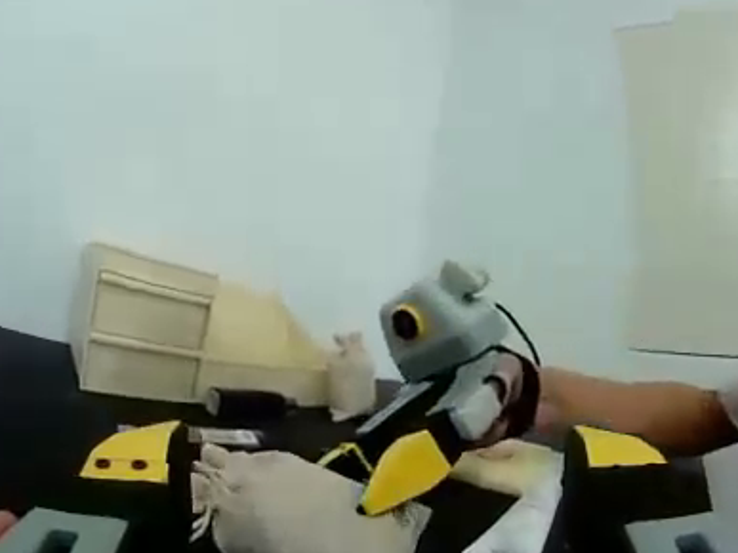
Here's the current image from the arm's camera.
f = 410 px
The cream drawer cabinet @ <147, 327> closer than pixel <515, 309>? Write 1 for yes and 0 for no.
1
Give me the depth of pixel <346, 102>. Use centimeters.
81.1
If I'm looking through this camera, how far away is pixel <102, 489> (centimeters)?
6.5
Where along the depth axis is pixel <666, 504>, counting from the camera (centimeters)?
6.0
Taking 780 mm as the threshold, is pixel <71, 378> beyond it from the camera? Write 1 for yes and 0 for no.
0
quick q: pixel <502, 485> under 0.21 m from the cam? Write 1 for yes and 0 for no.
0
